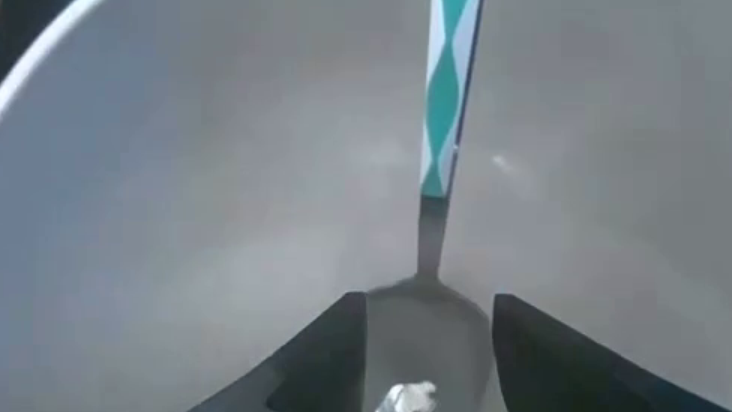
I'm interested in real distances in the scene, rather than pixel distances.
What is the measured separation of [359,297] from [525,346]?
3.4 centimetres

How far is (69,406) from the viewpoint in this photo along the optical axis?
0.106 meters

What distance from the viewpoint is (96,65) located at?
0.104 metres

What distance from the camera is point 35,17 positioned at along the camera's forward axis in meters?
0.147

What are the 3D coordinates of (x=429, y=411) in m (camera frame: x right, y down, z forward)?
(0.018, 0.058, 0.133)

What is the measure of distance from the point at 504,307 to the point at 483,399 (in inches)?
1.98

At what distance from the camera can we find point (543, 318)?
85 mm

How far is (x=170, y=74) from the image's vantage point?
0.370ft

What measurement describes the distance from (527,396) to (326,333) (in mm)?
37

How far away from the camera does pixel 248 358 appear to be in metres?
0.130

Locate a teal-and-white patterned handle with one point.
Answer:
[449, 51]

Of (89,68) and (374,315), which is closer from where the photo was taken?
(89,68)

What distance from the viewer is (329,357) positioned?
0.070 m

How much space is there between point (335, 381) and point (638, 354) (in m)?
0.089

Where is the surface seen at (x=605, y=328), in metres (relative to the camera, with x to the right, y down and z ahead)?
(0.062, 0.032, 0.122)

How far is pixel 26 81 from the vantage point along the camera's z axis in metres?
0.097

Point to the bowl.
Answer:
(183,156)
